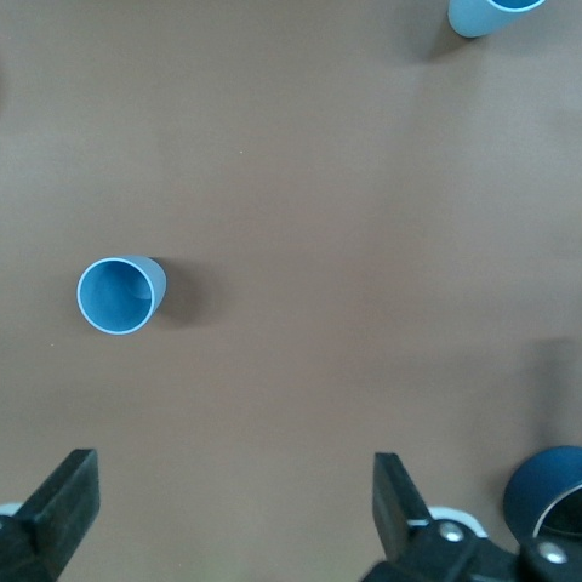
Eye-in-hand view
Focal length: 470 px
### Going 40 inches along the direction the fingers point: short of the cup at pixel (x=120, y=290) still?
no

### Which way is the cup at pixel (x=120, y=290), left or right of the gripper jaws? Tell me briefly.
Left, I think.

### in gripper frame, up/down to the cup at pixel (x=120, y=290)? Answer in inches. Tell me briefly.
Jog 0.6 inches up.

